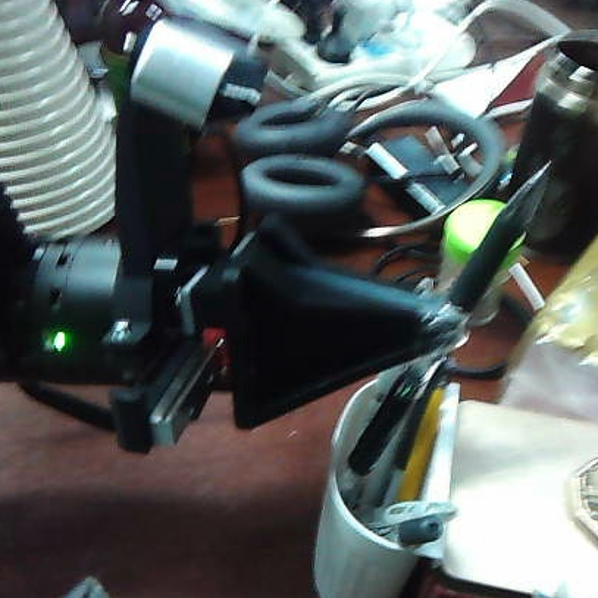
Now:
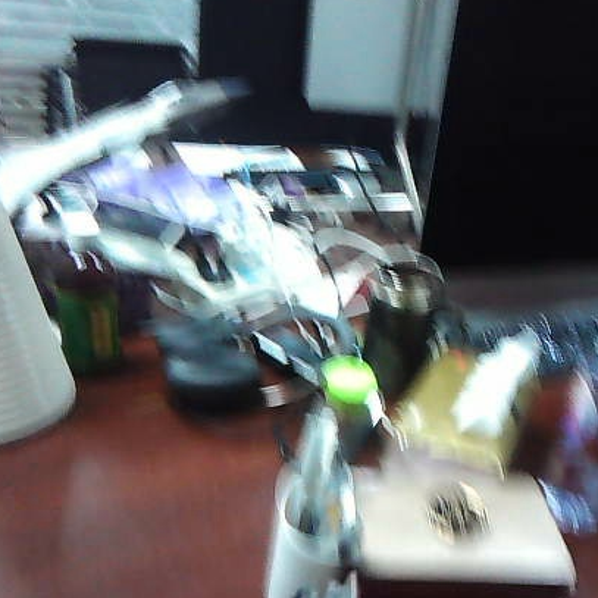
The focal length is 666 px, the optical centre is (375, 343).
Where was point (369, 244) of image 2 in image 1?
[546, 17]
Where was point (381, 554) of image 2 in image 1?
[480, 553]
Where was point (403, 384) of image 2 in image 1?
[561, 230]
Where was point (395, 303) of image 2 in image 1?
[568, 101]
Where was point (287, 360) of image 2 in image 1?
[402, 177]
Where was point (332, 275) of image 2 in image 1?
[487, 54]
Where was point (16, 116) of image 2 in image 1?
out of view
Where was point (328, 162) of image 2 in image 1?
out of view
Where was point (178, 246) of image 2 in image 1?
[284, 0]
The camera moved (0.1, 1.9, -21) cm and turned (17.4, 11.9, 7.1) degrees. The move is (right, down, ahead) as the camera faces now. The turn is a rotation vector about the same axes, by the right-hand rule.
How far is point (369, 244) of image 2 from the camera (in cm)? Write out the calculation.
Same point in image 1: (546, 17)
Lens distortion: small
Without the rotation = (546, 17) rotated by (-17.4, -11.9, -7.1) degrees = (370, 238)
Shift in y = 238 - 244 = -6 px, too small to triangulate
Estimated depth ~ 114.1 cm
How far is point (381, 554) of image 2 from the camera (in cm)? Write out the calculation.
Same point in image 1: (480, 553)
Lens distortion: small
Without the rotation = (480, 553) rotated by (-17.4, -11.9, -7.1) degrees = (388, 793)
Shift in y = 793 - 554 = 239 px
Pixels from centre = 793 - 343 = 450 px
Depth = (focal length * move down - pixels from centre * move ahead) / shift = (666 * 1.9 - 450 * (-21)) / 239 = (1265.4 - (-9450)) / 239 = 10715.4 / 239 = 44.8 cm
